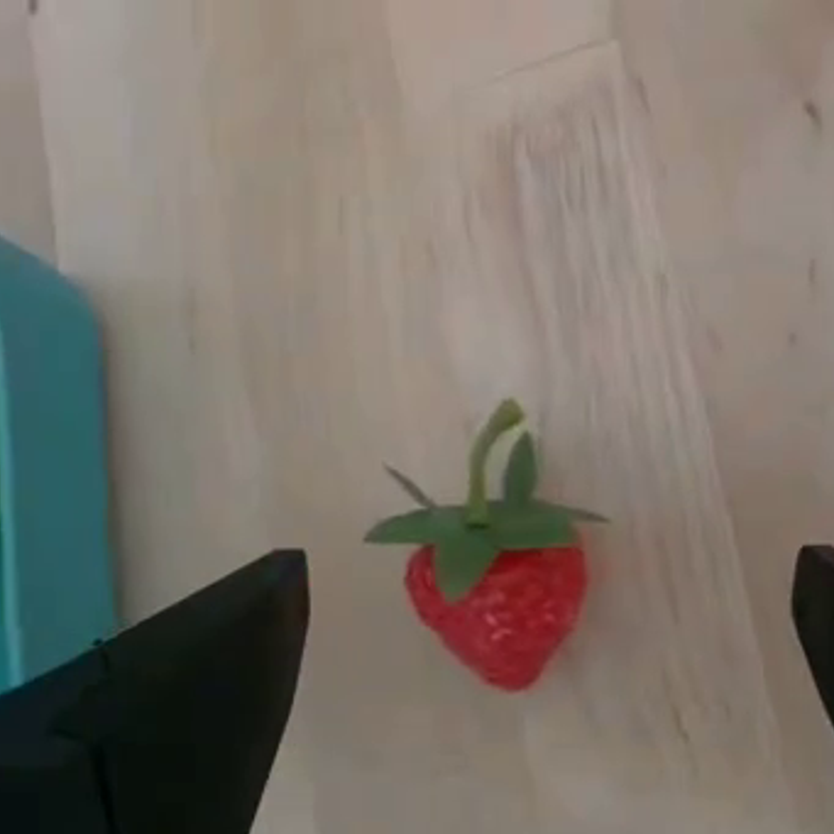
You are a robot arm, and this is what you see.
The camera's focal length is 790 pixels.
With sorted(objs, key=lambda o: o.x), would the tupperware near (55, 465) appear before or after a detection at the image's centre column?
before

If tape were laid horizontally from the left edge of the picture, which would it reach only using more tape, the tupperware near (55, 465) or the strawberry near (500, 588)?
the strawberry

